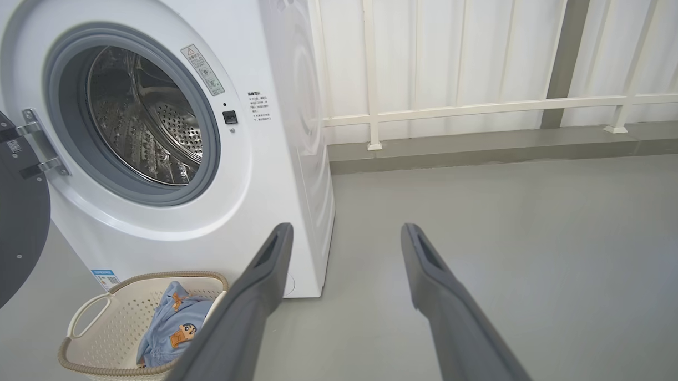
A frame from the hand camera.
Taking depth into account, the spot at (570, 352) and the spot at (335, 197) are 791 mm apart.
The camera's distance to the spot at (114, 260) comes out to 618 mm.
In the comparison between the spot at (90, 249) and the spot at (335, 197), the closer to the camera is the spot at (90, 249).
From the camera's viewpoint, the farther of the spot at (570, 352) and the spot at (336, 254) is the spot at (336, 254).
